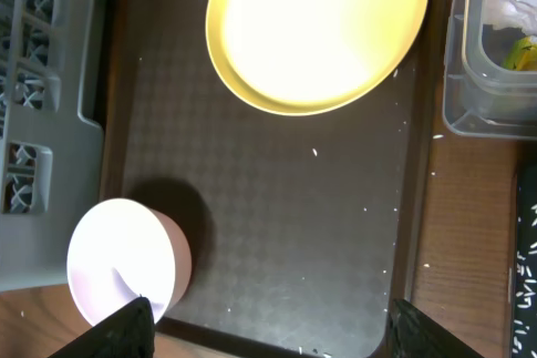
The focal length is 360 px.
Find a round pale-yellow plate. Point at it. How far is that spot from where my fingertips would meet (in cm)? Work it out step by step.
Where the fingertips would meet: at (264, 330), depth ≈ 9.5 cm
Round pale-yellow plate: at (305, 53), depth ≈ 30.9 cm
Forward = object depth − fingertip depth = 30.9 − 9.5 = 21.4 cm
Right of the fingertips ≈ 3.4 cm
Down from the fingertips ≈ -15.9 cm
Straight-line distance = √(forward² + right² + down²) = √(21.4² + 3.4² + (-15.9)²) = 26.9 cm
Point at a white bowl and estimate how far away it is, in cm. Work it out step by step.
Location: (130, 249)
Opposite edges: (68, 264), (190, 257)
Apparent size = √((190 − 68)² + (264 − 257)²) = 122 px
True size ≈ 11.6 cm
Depth = focal length × true size / apparent size = 360 × 11.6 / 122 = 34.2 cm
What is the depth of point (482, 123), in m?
0.26
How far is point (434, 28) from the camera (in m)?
0.28
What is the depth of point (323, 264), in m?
0.30
